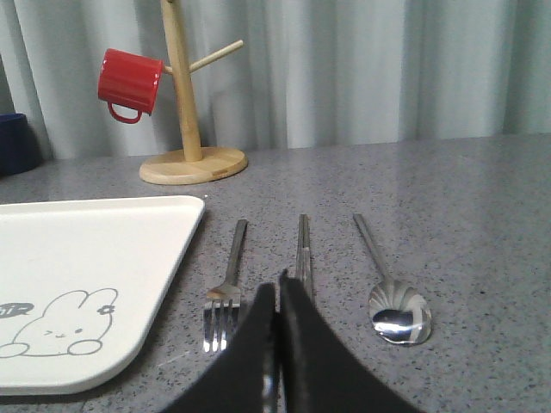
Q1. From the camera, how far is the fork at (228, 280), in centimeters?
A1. 32.2 centimeters from the camera.

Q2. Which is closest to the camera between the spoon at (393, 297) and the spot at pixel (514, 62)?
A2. The spoon at (393, 297) is closer to the camera.

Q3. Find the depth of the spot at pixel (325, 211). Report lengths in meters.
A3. Its depth is about 0.435 meters.

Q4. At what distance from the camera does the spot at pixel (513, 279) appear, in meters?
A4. I'd say 0.301 meters.

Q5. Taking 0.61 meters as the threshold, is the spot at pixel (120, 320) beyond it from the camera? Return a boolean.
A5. False

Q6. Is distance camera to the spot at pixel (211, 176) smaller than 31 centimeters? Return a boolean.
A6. False

